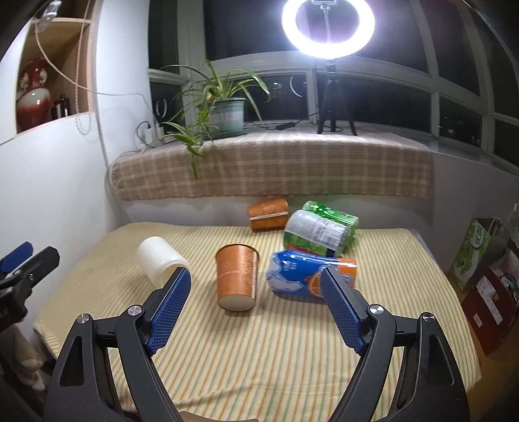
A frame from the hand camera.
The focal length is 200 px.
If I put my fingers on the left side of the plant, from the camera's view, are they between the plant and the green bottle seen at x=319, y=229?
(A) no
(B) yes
(A)
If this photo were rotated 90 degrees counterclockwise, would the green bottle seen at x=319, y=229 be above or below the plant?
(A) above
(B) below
(A)
